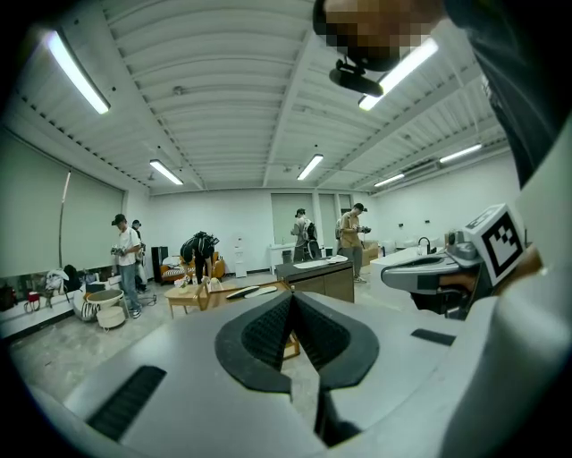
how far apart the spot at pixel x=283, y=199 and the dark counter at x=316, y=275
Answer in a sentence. The vector from the spot at pixel x=283, y=199 to the dark counter at x=316, y=275 has a length of 355cm.
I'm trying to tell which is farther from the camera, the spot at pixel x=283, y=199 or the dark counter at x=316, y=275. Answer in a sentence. Of the spot at pixel x=283, y=199 and the dark counter at x=316, y=275, the camera is farther from the spot at pixel x=283, y=199.
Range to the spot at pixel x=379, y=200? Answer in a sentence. The spot at pixel x=379, y=200 lies at roughly 524cm from the camera.
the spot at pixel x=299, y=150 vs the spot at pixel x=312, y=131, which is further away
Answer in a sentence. As for the spot at pixel x=299, y=150 and the spot at pixel x=312, y=131, the farther away is the spot at pixel x=299, y=150.
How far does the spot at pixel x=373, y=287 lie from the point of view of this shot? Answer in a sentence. From where the picture was taken, the spot at pixel x=373, y=287 is about 177cm away.
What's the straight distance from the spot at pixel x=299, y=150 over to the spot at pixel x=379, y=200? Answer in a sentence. The spot at pixel x=379, y=200 lies at a distance from the spot at pixel x=299, y=150 of about 455cm.
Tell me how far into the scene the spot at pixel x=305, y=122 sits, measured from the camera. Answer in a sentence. In this image, the depth of the spot at pixel x=305, y=122 is roughly 185cm.
